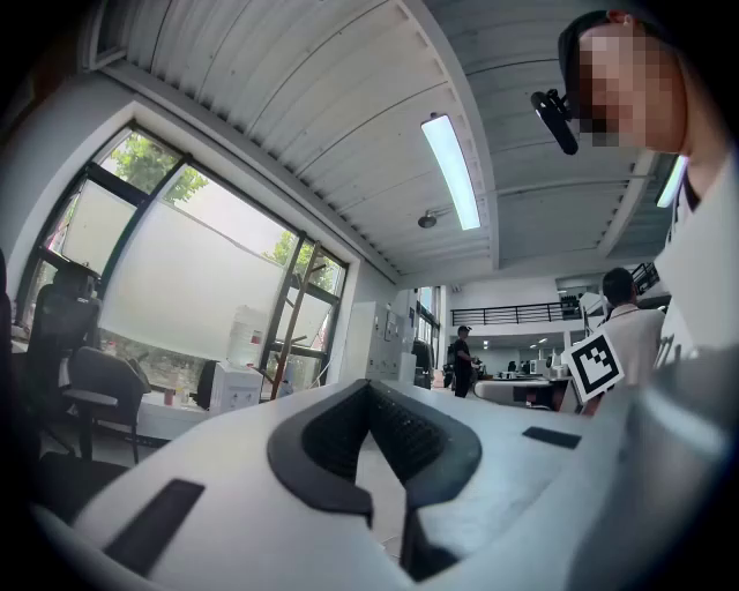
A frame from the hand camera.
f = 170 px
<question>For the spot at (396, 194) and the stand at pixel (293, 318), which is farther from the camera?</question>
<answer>The spot at (396, 194).</answer>
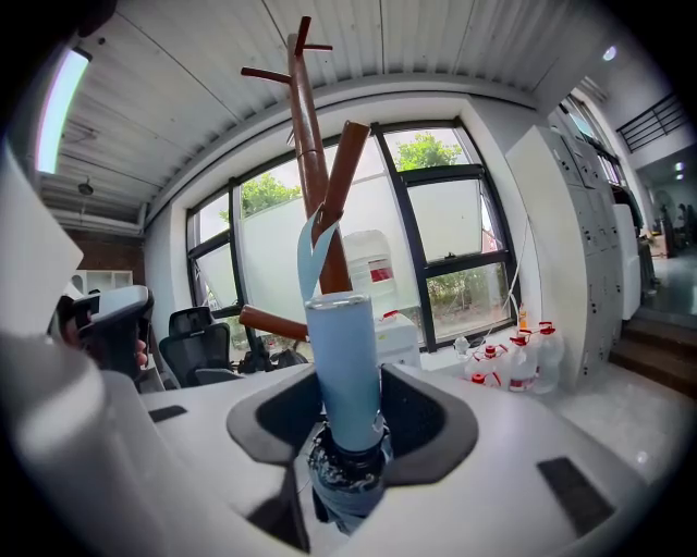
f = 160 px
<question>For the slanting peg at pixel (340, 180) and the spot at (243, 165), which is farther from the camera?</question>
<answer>The spot at (243, 165).</answer>
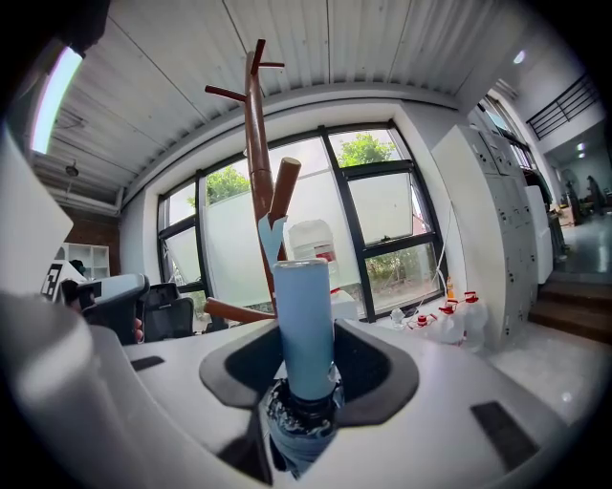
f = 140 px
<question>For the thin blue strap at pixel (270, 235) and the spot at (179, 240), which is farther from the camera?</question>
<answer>The spot at (179, 240).</answer>
